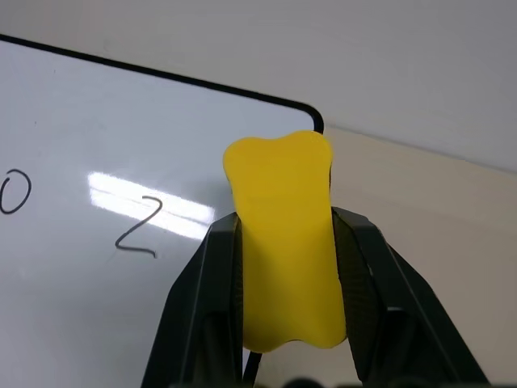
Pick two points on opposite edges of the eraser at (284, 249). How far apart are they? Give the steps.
True size ≈ 6.2 cm
Edge pixels: (276, 138), (292, 340)
Size in pixels = √((292 − 276)² + (340 − 138)²) = 203 px
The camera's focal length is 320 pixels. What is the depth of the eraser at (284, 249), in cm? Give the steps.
Distance from the camera = focal length × true size / size in pixels = 320 × 6.2 / 203 = 9.8 cm
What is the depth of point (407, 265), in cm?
7.0
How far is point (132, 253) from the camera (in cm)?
15.4
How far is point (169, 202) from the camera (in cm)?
16.1
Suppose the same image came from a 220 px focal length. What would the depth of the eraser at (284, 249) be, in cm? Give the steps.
Distance from the camera = focal length × true size / size in pixels = 220 × 6.2 / 203 = 6.7 cm
